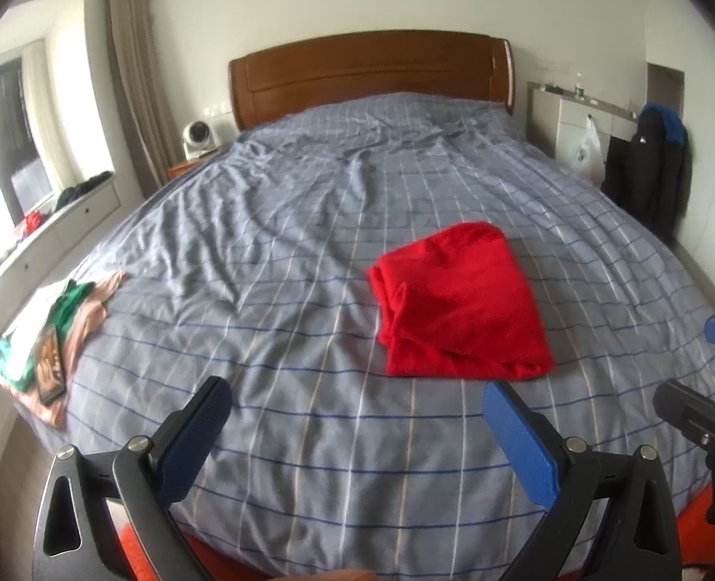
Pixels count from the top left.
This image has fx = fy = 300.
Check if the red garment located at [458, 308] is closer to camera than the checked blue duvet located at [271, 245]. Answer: Yes.
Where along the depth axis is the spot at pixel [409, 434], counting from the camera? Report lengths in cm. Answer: Depth: 25 centimeters.
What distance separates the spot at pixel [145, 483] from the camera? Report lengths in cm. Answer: I'd say 5 centimeters.
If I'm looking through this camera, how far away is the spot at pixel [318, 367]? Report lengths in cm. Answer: That's 32 centimeters.
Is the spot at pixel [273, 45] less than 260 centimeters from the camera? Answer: Yes.
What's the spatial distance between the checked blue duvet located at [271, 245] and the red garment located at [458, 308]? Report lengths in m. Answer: My estimate is 0.35 meters.
